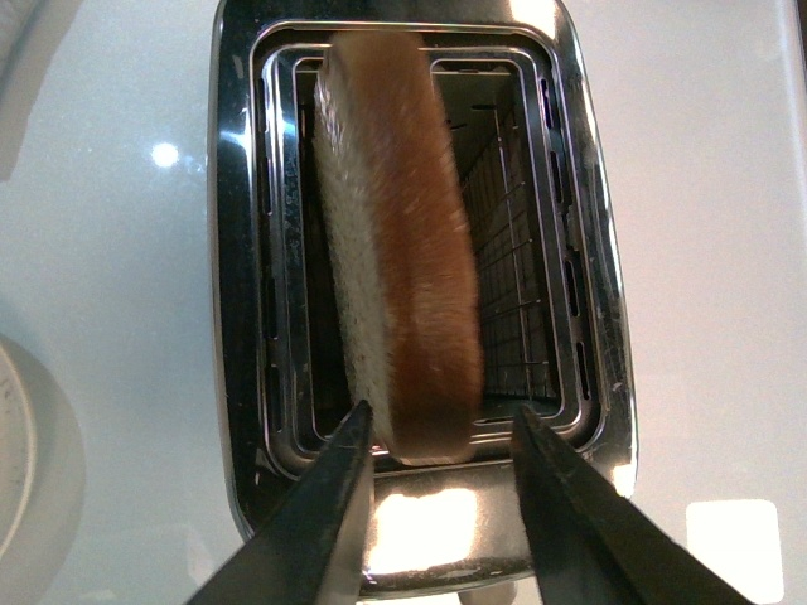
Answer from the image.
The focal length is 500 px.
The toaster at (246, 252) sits 105 millimetres from the gripper's fingertips.
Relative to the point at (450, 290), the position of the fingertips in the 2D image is lower.
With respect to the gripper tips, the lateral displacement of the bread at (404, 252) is 8 millimetres to the left.
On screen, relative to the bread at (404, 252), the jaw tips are lower.
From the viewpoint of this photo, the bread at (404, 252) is 107 millimetres away.
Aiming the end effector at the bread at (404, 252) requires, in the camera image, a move up.
